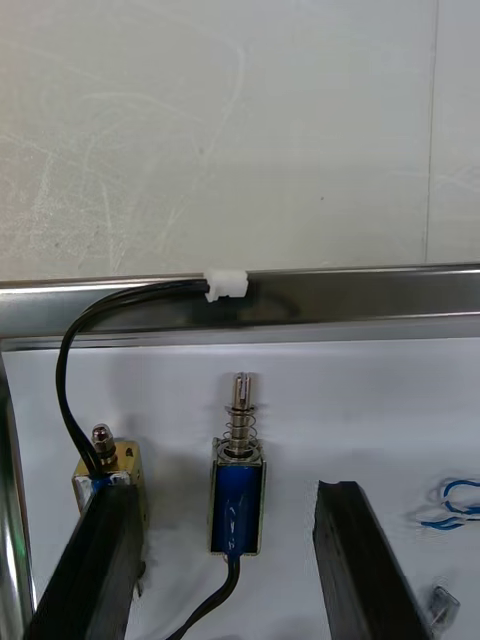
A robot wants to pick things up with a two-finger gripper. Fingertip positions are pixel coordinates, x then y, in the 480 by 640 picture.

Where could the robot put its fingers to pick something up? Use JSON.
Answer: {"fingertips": [[172, 490], [294, 490]]}

